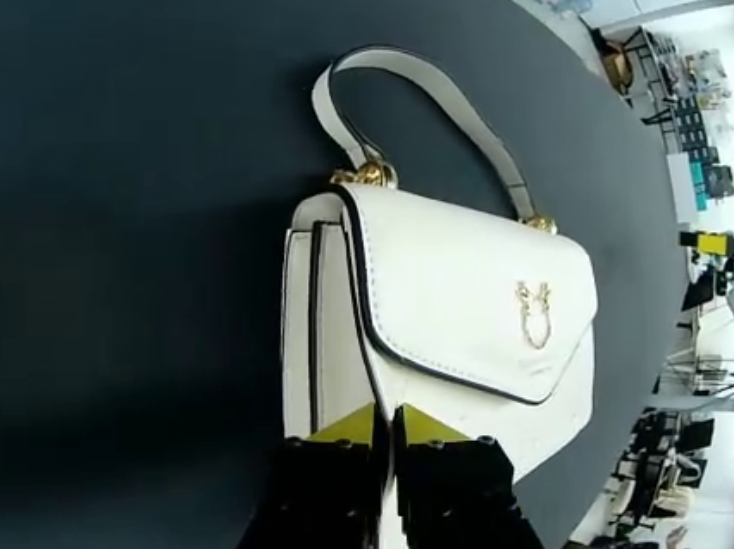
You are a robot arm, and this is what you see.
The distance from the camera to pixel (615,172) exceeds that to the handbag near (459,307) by 13.1 inches.
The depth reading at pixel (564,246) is 7.6 inches.
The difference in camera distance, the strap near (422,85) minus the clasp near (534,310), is 1.8 inches.
